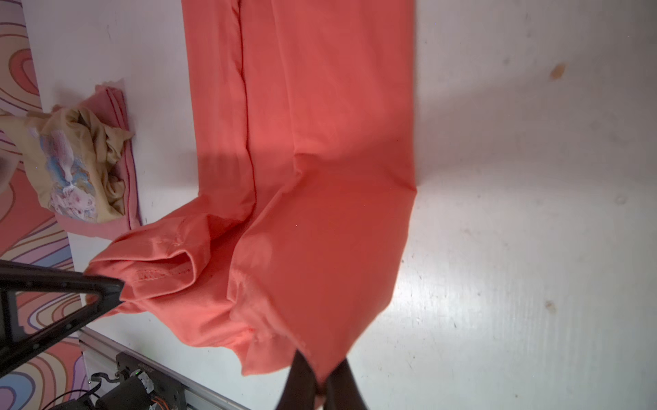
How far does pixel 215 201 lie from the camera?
25.1 cm

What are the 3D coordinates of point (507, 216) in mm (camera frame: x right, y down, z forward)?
(129, 8, 155)

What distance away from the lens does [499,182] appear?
0.155 metres

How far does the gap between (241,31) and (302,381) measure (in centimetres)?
27.9

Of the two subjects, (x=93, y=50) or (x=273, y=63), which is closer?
(x=273, y=63)

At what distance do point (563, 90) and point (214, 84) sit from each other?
28.9cm

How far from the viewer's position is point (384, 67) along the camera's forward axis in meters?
0.174

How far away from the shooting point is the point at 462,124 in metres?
0.160

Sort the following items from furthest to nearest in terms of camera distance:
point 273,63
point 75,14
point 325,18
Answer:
1. point 75,14
2. point 273,63
3. point 325,18

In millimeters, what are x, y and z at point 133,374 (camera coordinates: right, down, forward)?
(-322, 282, 403)

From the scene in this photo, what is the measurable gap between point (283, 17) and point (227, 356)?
0.375m

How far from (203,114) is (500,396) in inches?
14.55

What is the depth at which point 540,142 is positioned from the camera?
14.3 centimetres

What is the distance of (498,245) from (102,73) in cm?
55.1

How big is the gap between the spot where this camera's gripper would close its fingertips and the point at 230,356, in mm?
281

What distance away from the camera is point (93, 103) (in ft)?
1.106

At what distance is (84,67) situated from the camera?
0.383 m

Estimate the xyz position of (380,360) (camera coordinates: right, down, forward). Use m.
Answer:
(0.058, 0.135, 0.210)

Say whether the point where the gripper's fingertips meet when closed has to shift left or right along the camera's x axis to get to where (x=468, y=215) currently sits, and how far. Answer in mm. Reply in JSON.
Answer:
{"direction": "right", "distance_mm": 110}

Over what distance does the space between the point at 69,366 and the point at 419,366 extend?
790 millimetres

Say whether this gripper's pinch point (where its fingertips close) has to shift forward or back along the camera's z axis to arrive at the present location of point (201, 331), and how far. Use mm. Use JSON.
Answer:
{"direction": "forward", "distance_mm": 74}

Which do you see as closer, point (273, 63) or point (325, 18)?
point (325, 18)

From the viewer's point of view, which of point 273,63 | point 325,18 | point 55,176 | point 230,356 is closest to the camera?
point 325,18

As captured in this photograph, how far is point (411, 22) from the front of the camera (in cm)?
16.3

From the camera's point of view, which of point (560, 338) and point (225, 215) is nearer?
point (560, 338)

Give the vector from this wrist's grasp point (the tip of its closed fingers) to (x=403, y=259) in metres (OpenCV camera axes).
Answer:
(0.072, -0.007, 0.095)

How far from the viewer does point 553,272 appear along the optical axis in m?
0.148
